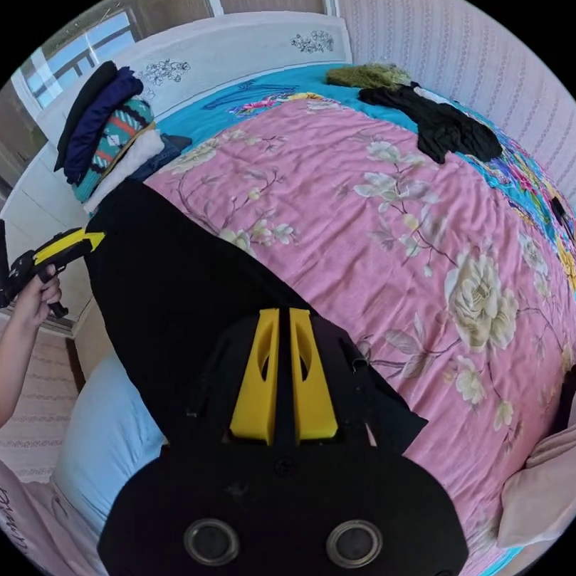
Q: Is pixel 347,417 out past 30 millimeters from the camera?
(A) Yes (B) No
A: A
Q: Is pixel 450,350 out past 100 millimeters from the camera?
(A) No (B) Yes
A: B
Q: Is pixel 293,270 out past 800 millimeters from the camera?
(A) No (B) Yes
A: A
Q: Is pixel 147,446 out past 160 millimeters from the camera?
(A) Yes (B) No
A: A
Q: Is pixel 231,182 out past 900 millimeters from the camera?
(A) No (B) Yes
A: A
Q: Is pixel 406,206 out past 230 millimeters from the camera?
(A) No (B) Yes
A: B
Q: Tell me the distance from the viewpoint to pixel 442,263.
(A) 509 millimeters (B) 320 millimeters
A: B
